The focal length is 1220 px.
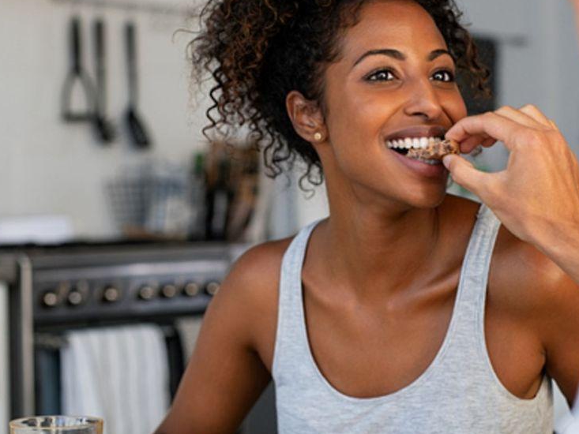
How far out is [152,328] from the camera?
3309 mm

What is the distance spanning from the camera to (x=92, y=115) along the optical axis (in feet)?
13.0

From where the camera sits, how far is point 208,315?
184 cm

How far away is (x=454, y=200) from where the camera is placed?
174 centimetres

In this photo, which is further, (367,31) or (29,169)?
(29,169)

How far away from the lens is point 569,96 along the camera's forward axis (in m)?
5.15

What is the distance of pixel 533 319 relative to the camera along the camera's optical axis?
5.14 ft

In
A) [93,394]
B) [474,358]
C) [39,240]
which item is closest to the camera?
[474,358]

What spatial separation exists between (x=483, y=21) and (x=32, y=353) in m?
2.51

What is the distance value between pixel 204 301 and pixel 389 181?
196 centimetres

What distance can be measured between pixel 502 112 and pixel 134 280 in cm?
207

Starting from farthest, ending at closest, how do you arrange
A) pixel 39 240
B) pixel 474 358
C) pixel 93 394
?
pixel 39 240
pixel 93 394
pixel 474 358

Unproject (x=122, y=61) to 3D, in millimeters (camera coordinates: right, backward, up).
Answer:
(-552, -4044, 514)

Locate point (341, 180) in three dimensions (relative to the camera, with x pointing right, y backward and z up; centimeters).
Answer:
(7, -176, 5)

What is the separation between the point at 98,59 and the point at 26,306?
112 cm

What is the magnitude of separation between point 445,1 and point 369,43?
23cm

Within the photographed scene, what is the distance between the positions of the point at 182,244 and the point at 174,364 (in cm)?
38

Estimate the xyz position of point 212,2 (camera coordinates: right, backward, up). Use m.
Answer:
(-0.12, -1.84, 0.32)

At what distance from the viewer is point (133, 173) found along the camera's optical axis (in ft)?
13.3

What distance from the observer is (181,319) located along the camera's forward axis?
3.47 meters

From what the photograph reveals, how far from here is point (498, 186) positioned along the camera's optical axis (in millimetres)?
1331

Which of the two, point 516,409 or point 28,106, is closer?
point 516,409
